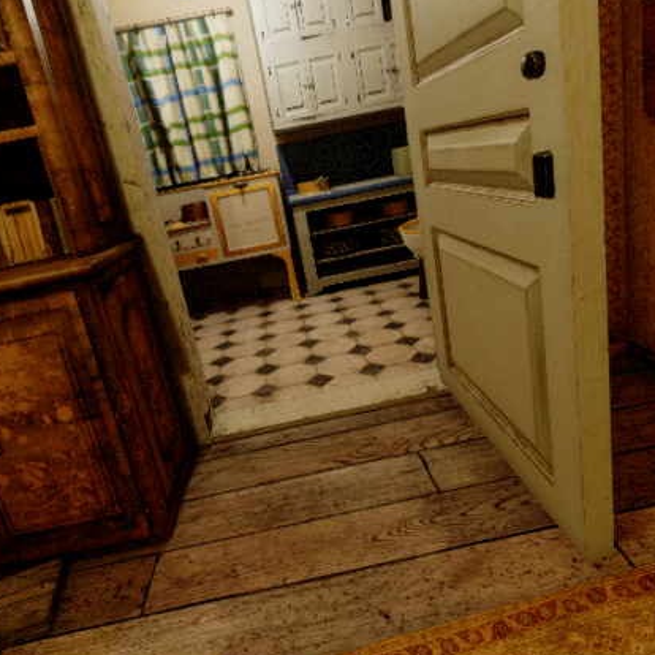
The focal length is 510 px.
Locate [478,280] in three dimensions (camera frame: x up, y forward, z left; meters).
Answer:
(0.15, 1.64, -0.48)

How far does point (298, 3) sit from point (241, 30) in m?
0.69

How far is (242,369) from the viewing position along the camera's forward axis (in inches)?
118

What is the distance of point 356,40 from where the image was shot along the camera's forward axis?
3754 mm

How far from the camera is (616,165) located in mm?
2106

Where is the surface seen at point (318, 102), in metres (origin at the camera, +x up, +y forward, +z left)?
(1.77, 3.86, 0.07)

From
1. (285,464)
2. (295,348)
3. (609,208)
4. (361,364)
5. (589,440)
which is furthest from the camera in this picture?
(295,348)

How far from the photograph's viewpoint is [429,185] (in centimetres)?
194

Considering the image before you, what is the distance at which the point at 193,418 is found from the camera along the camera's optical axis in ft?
7.22

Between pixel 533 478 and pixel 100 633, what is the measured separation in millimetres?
1297

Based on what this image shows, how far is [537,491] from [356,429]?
783mm

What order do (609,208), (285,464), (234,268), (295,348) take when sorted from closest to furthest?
1. (285,464)
2. (609,208)
3. (295,348)
4. (234,268)

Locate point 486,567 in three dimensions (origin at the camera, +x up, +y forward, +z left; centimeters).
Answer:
(-63, 141, -42)

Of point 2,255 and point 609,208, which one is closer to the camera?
point 2,255

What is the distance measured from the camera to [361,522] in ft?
5.38

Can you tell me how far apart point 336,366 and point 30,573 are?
1.65m

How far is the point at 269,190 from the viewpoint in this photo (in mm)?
3858

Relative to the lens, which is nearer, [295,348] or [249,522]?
[249,522]

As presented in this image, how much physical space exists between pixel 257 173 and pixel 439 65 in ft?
8.13

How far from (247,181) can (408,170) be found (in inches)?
51.9

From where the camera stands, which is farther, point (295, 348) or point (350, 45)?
point (350, 45)

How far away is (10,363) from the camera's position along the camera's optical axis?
57.5 inches

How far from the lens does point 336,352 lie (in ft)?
9.83
